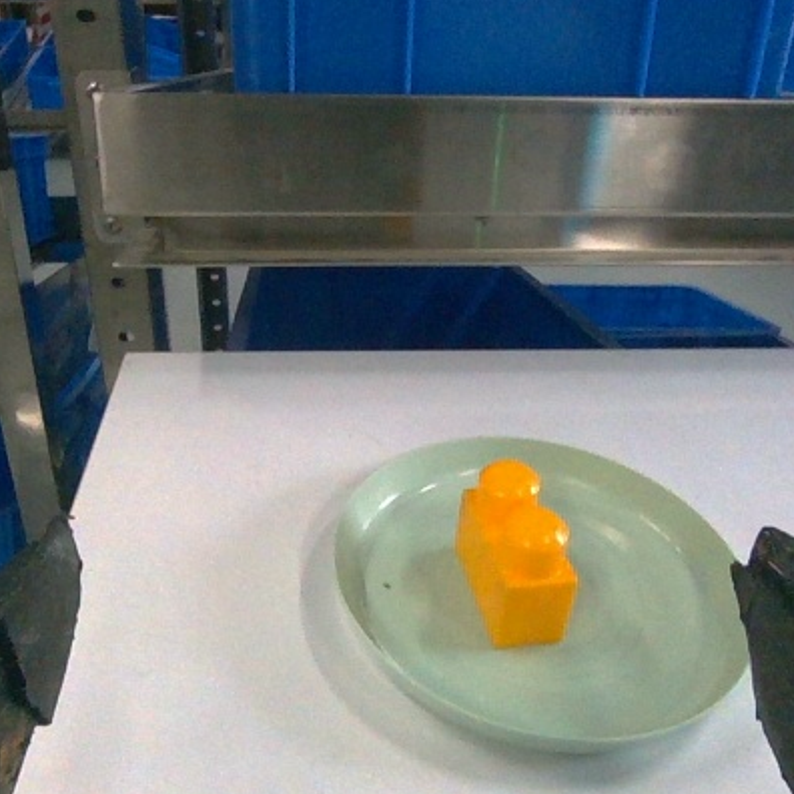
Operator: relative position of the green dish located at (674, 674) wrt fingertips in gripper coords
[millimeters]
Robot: Shift 130 mm to the right, 194 mm down and 145 mm forward.
